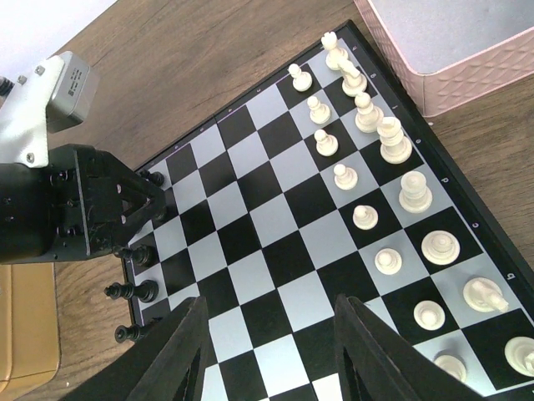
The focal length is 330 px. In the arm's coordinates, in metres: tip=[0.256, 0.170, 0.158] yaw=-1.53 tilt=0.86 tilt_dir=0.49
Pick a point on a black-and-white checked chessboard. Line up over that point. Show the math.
Black-and-white checked chessboard: at (259, 236)
Going straight down, the gripper lands at: (364, 311)
Gap right in the picture ≈ -0.074 m
Gap up in the picture ≈ 0.054 m
Picture right, in the arm's axes = (cos(yaw), sin(yaw)) = (cos(-1.53), sin(-1.53)) = (0.041, -0.999)
Picture up, in the arm's axes = (-sin(yaw), cos(yaw)) = (0.999, 0.041)
Move = gap right · picture right + gap up · picture up = -0.074 · (0.041, -0.999) + 0.054 · (0.999, 0.041) = (0.051, 0.076) m
Target = tip + move = (0.256, 0.170) + (0.051, 0.076) = (0.307, 0.246) m
Length of the move = √(0.051² + 0.076²) = 0.092 m
Lined up before the move (within 0.02 m)? 0.092 ≥ 0.02, so no
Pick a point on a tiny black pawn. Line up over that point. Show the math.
Tiny black pawn: at (147, 290)
Going straight down, the gripper lands at: (364, 311)
Gap right in the picture ≈ -0.174 m
Gap up in the picture ≈ 0.015 m
Picture right, in the arm's axes = (cos(yaw), sin(yaw)) = (cos(-1.53), sin(-1.53)) = (0.041, -0.999)
Picture up, in the arm's axes = (-sin(yaw), cos(yaw)) = (0.999, 0.041)
Move = gap right · picture right + gap up · picture up = -0.174 · (0.041, -0.999) + 0.015 · (0.999, 0.041) = (0.008, 0.174) m
Target = tip + move = (0.256, 0.170) + (0.008, 0.174) = (0.264, 0.344) m
Length of the move = √(0.008² + 0.174²) = 0.174 m
Lined up before the move (within 0.02 m)? 0.174 ≥ 0.02, so no
